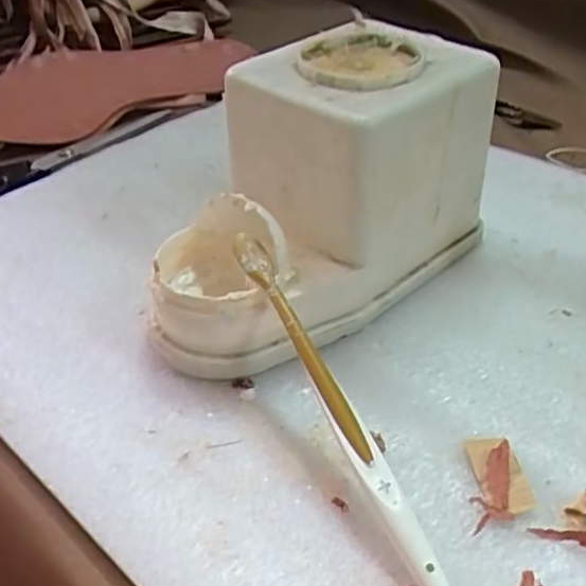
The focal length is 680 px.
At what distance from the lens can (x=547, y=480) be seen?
0.28 meters

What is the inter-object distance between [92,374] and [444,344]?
18.0 centimetres

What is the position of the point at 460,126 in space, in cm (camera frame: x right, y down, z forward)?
(8.6, -8.5, 34.8)

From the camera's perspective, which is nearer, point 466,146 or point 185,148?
point 466,146

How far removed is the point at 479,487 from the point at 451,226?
0.519ft

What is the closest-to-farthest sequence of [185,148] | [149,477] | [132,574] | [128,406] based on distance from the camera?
[132,574]
[149,477]
[128,406]
[185,148]

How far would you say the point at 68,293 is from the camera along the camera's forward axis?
1.299ft

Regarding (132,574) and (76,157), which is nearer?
(132,574)

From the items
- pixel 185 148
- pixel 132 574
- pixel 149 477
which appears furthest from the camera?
pixel 185 148

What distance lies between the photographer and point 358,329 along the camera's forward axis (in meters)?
0.36

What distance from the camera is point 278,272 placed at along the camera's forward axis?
324 millimetres

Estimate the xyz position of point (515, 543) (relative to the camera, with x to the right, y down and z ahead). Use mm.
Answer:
(88, 99, 264)

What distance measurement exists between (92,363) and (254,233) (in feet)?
0.36

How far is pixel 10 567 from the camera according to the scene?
30.8 centimetres

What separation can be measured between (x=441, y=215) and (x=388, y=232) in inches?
1.79

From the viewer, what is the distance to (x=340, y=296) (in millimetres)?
344

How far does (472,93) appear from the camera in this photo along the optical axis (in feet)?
1.12

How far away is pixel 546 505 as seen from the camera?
0.897ft

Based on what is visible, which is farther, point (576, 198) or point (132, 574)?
point (576, 198)

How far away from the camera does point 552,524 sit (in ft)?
0.88

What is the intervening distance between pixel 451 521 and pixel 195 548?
4.09 inches

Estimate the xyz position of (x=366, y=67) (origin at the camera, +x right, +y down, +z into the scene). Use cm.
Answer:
(3.7, -11.3, 34.2)

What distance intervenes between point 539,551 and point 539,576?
0.01m
